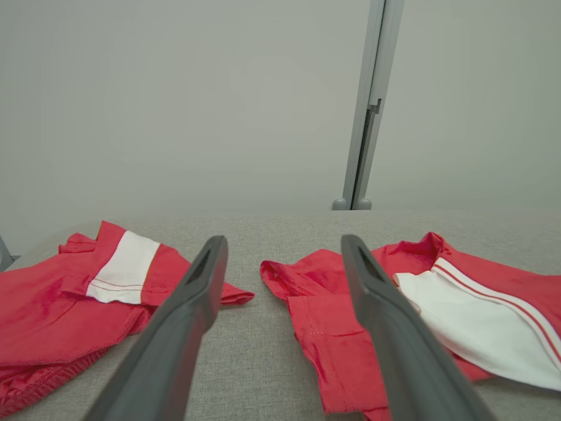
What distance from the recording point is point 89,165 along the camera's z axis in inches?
27.88

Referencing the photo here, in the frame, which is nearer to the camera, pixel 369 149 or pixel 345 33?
pixel 345 33

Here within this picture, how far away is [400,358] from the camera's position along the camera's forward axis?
61 millimetres

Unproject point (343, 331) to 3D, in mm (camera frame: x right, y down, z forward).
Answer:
(46, 89, 203)

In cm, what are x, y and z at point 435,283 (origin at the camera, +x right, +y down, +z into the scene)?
(15.2, 7.2, 27.1)

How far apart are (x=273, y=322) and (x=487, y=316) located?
18.2 centimetres

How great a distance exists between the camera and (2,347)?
0.189 meters

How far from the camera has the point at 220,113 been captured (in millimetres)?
679

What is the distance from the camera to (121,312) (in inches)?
9.10

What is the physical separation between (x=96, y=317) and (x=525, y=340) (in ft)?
1.106

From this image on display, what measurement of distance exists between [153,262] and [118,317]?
57mm

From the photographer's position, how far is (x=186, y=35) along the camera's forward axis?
0.606 m

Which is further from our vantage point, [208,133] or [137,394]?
[208,133]

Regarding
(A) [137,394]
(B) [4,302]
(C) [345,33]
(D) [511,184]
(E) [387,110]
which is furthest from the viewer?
(D) [511,184]

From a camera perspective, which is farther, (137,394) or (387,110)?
(387,110)

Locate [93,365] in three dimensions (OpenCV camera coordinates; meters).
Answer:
(-0.144, 0.119, 0.216)

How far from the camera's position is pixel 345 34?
2.052ft

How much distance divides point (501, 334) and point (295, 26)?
2.120 feet

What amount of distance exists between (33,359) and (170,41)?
621 mm

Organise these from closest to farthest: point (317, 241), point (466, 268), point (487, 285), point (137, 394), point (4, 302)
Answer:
point (137, 394)
point (4, 302)
point (487, 285)
point (466, 268)
point (317, 241)

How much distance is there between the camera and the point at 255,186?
0.769m

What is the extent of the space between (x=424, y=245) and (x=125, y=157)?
684mm

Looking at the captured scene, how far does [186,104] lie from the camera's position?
0.666m
